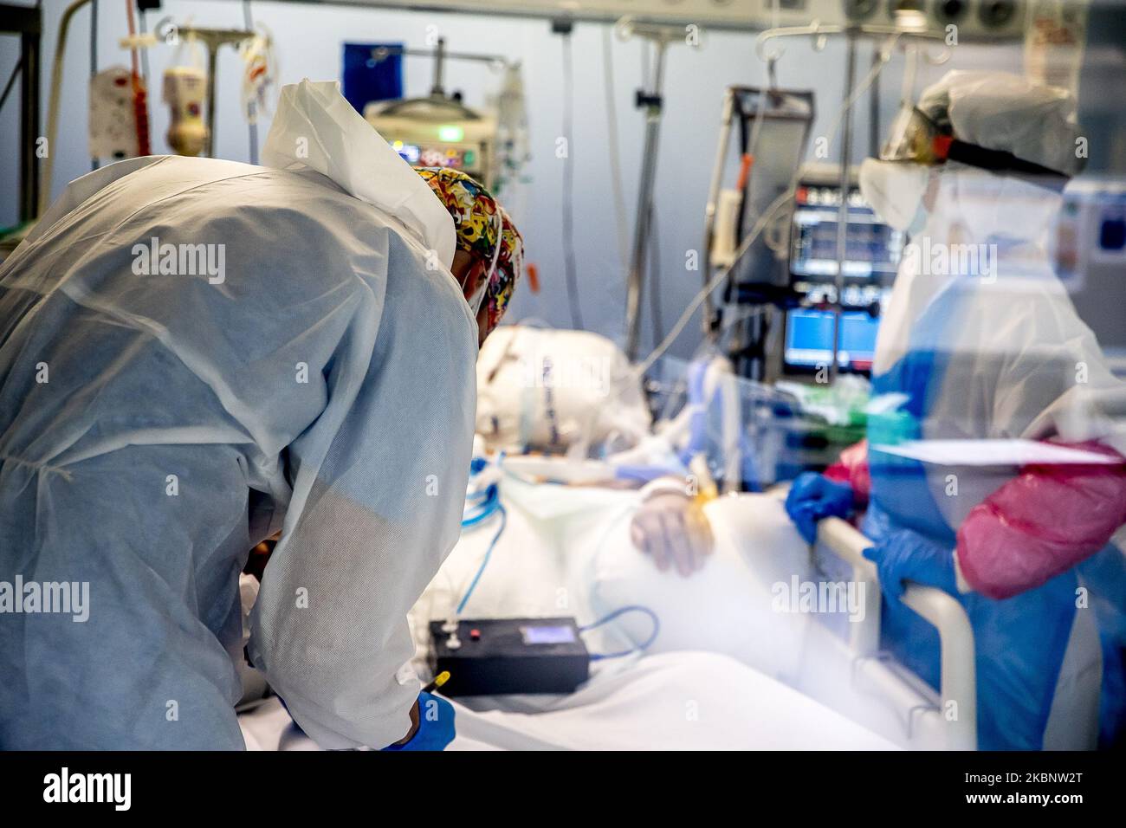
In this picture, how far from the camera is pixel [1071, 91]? 216.5cm
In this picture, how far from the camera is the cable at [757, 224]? 292.9cm
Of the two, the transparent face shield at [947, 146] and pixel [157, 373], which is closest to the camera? pixel [157, 373]
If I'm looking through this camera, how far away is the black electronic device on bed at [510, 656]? 210.4cm
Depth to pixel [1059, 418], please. 203.0cm
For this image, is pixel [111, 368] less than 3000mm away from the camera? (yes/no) yes
